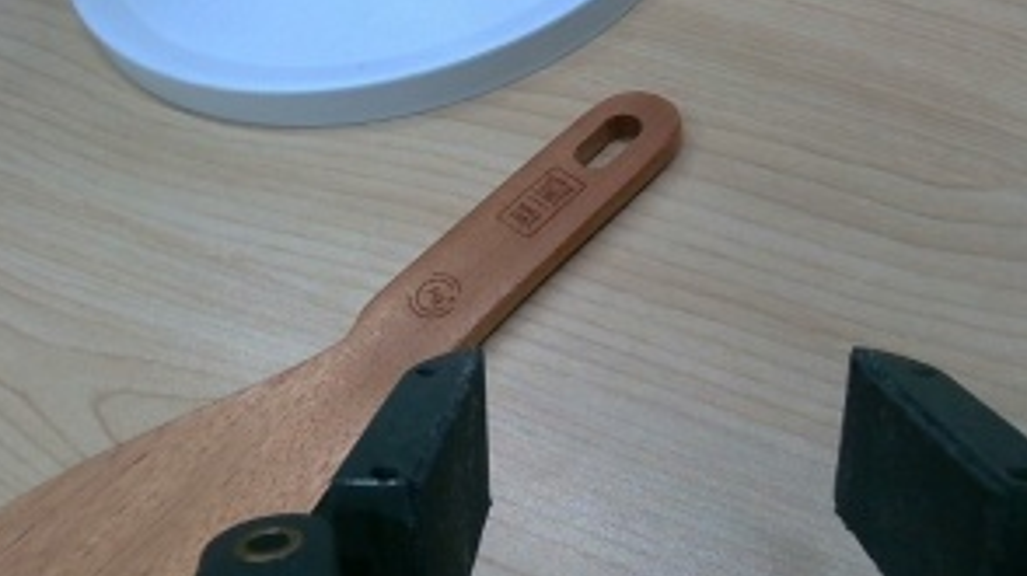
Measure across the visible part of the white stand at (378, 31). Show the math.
Actual size ≈ 15.1 cm
Edges: (92, 31), (602, 31)
Apparent size = 602 - 92 = 510 px
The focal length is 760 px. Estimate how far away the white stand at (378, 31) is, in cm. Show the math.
Depth = focal length × actual size / apparent size = 760 × 15.1 / 510 = 22.5 cm
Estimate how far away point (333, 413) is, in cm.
15.5
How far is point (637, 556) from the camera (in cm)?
14.3
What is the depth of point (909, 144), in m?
0.18
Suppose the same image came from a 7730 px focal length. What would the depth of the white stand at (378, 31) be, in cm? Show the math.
Depth = focal length × actual size / apparent size = 7730 × 15.1 / 510 = 228.9 cm
